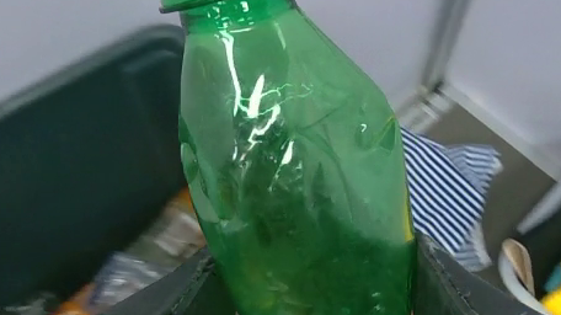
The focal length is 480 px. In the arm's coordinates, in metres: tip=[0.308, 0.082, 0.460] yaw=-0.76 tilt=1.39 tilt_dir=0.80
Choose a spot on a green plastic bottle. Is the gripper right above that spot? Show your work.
Green plastic bottle: at (292, 208)
Going straight down, the gripper lands at: (325, 246)
Error right in the image ≈ -0.010 m
Error up in the image ≈ -0.011 m, ignoring height (the point only appears above the landing spot because of the viewpoint)
Image right, in the arm's axes = (cos(yaw), sin(yaw)) = (cos(-0.76), sin(-0.76)) = (0.725, -0.689)
Image up, in the arm's axes = (-sin(yaw), cos(yaw)) = (0.689, 0.725)
Move = error right × image right + error up × image up = -0.010 × (0.725, -0.689) + (-0.011) × (0.689, 0.725) = (-0.015, -0.001) m
Target = tip + move = (0.308, 0.082) + (-0.015, -0.001) = (0.293, 0.081) m
Length of the move = √((-0.015)² + (-0.001)²) = 0.015 m
Lined up (within 0.02 m)? 0.015 < 0.02, so yes
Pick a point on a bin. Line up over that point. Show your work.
Bin: at (58, 134)
Going straight down, the gripper lands at: (325, 246)
Error right in the image ≈ -0.175 m
Error up in the image ≈ 0.130 m
Image right, in the arm's axes = (cos(yaw), sin(yaw)) = (cos(-0.76), sin(-0.76)) = (0.725, -0.689)
Image up, in the arm's axes = (-sin(yaw), cos(yaw)) = (0.689, 0.725)
Move = error right × image right + error up × image up = -0.175 × (0.725, -0.689) + 0.130 × (0.689, 0.725) = (-0.037, 0.215) m
Target = tip + move = (0.308, 0.082) + (-0.037, 0.215) = (0.271, 0.297) m
Length of the move = √((-0.037)² + 0.215²) = 0.218 m
Lined up before moving (within 0.02 m)? 0.218 ≥ 0.02, so no
